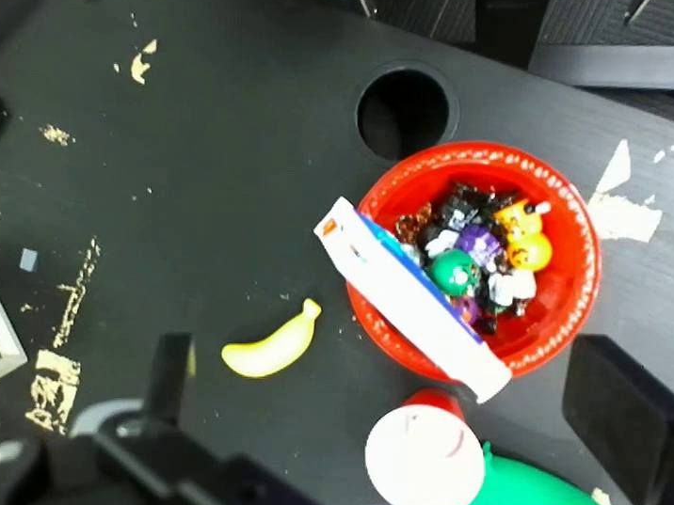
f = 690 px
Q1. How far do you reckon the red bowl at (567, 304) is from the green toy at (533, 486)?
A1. About 13.6 centimeters

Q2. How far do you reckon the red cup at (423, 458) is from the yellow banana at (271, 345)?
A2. About 15.9 centimeters

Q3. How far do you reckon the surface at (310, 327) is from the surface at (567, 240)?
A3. About 20.6 centimeters

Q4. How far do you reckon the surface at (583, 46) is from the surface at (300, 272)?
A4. About 81.3 centimeters

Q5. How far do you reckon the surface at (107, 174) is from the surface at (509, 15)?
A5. About 50.3 centimeters

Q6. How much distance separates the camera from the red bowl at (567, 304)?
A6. About 50.8 centimeters

